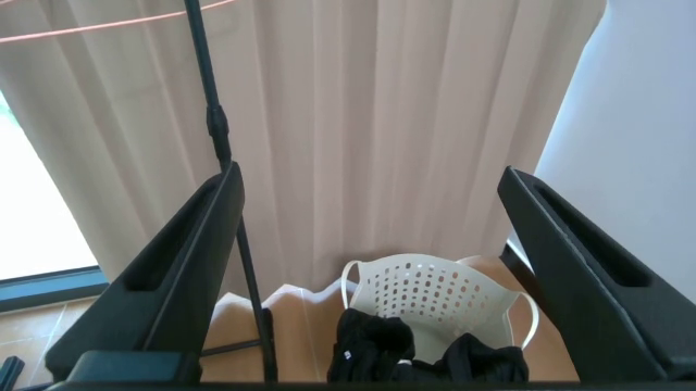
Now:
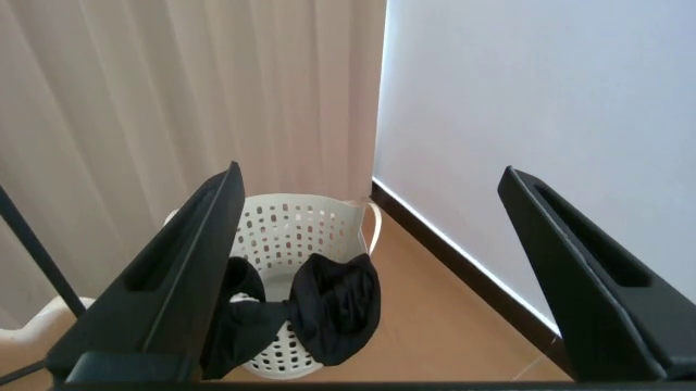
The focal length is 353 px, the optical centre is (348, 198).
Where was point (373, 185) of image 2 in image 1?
[506, 247]
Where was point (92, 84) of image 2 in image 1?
[306, 147]
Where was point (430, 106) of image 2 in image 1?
[592, 197]
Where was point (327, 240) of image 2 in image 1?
[465, 306]
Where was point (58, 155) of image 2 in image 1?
[265, 194]
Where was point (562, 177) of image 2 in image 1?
out of view
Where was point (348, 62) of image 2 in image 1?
[512, 139]
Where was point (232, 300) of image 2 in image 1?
[397, 359]
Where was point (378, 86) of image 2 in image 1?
[536, 162]
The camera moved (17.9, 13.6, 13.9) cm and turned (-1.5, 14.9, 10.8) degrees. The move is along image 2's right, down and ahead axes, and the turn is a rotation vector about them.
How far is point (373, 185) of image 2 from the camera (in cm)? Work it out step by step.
In image 1: (506, 247)
Lens distortion: small
With the camera's turn undone = (506, 247) rotated by (1.5, -14.9, -10.8) degrees = (410, 214)
Disparity in x = 410 - 373 = 37 px
Pixels from centre = 410 - 348 = 62 px
Depth = (focal length * move right - pixels from centre * move ahead) / disparity = (353 * 17.9 - 62 * 13.9) / 37 = (6318.7 - 861.8) / 37 = 5456.9 / 37 = 147.5 cm
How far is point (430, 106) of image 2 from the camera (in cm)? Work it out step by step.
In image 1: (592, 197)
Lens distortion: small
With the camera's turn undone = (592, 197) rotated by (1.5, -14.9, -10.8) degrees = (471, 156)
Disparity in y = 156 - 106 = 50 px
Pixels from centre = 156 - 198 = -42 px
Depth = (focal length * move down - pixels from centre * move ahead) / disparity = (353 * 13.6 - (-42) * 13.9) / 50 = (4800.8 - (-583.8)) / 50 = 5384.6 / 50 = 107.7 cm
